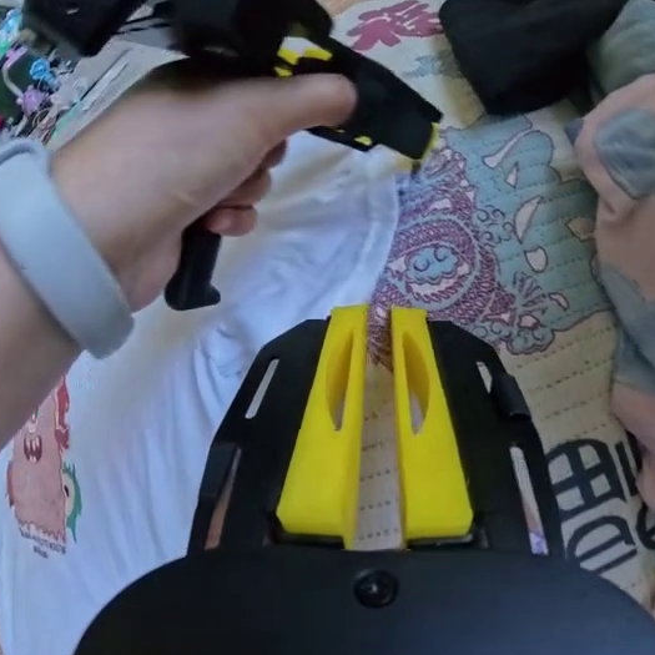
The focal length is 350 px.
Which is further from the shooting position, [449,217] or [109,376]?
[109,376]

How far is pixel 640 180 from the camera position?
0.107m

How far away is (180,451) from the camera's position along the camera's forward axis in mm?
212

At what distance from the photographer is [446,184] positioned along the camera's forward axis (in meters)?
0.200

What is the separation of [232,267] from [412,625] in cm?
23.1

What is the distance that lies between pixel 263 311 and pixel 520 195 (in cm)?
17.2

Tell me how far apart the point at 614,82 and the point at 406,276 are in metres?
0.187

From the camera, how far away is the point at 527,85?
173mm

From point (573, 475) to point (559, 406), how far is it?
3.4 cm

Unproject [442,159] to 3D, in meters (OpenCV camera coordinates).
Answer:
(0.073, -0.112, 0.207)

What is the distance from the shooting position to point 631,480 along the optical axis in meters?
0.114

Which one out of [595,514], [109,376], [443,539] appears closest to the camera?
[443,539]

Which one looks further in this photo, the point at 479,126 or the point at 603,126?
the point at 479,126

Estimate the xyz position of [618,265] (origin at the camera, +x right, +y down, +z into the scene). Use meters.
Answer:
(0.137, -0.030, 0.128)

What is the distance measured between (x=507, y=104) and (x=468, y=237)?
4.26 inches

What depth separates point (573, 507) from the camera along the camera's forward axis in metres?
0.121

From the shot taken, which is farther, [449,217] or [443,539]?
[449,217]

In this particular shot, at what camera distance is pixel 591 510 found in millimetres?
117

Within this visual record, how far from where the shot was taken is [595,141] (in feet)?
0.426

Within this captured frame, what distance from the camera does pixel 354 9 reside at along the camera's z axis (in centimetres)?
34.6

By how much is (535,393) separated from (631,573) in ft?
0.351

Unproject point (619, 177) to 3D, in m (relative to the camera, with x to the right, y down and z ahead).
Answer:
(0.134, -0.071, 0.117)

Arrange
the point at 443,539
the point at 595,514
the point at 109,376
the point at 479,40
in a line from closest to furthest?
the point at 443,539, the point at 595,514, the point at 479,40, the point at 109,376
